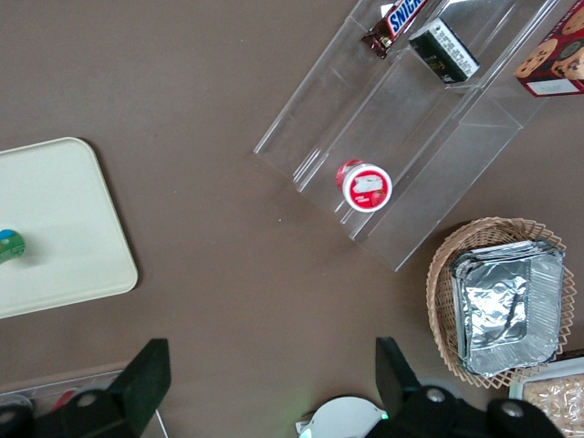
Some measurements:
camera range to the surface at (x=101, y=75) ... 52 cm
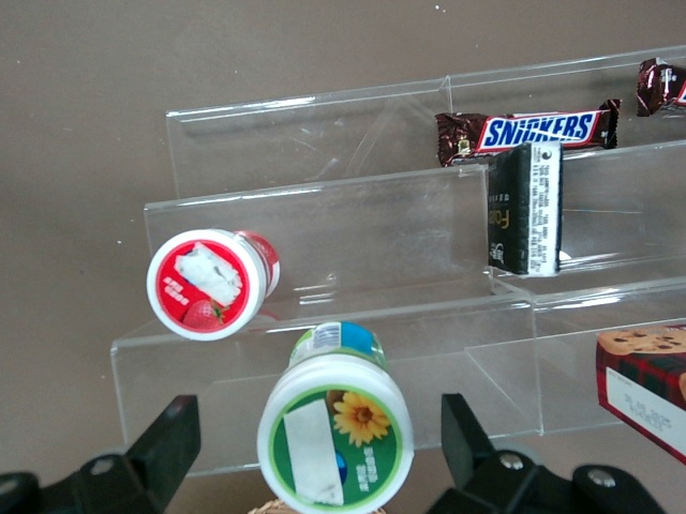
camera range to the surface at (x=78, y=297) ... 37 cm
